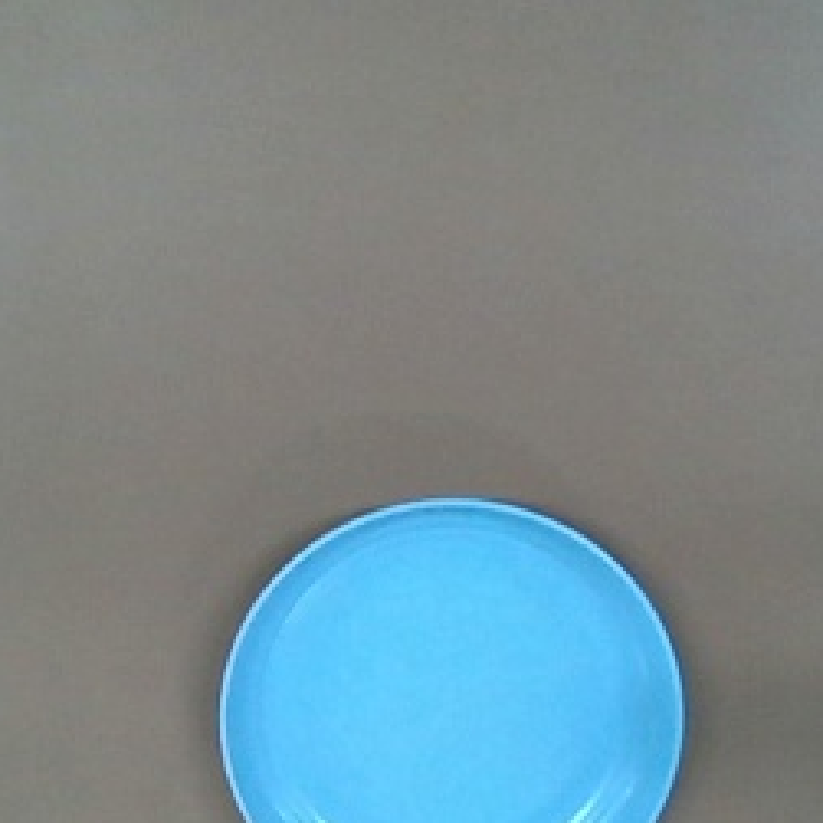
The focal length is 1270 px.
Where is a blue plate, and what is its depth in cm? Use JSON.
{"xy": [454, 690], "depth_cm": 55.8}
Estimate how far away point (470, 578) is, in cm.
54.8
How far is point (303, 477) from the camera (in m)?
0.546
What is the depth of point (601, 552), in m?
0.531
